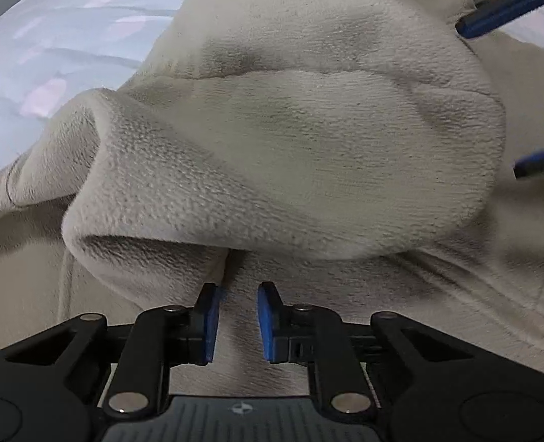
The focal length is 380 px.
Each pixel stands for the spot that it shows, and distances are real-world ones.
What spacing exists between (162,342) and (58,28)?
1.929ft

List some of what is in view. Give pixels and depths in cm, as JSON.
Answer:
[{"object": "bed", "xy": [45, 30], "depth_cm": 47.4}]

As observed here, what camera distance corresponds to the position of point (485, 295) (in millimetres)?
155

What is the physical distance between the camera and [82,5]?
50.4cm

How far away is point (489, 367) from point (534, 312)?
115mm

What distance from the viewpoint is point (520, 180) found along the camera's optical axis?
182mm

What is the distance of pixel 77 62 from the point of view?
368mm

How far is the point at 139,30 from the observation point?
38.1 centimetres

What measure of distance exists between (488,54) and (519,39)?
68mm

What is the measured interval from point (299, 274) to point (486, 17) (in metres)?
0.135

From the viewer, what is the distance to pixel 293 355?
9.6 centimetres

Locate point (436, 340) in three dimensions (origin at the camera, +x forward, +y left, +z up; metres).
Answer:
(0.080, -0.039, -0.028)

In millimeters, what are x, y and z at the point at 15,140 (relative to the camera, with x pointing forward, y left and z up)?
(300, 251, 76)

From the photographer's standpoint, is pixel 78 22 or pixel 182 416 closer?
pixel 182 416

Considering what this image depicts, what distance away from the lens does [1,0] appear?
1099mm

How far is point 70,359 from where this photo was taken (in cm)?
6.7

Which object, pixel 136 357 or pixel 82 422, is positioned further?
pixel 136 357

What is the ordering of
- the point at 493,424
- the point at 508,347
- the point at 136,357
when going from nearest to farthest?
the point at 493,424, the point at 136,357, the point at 508,347
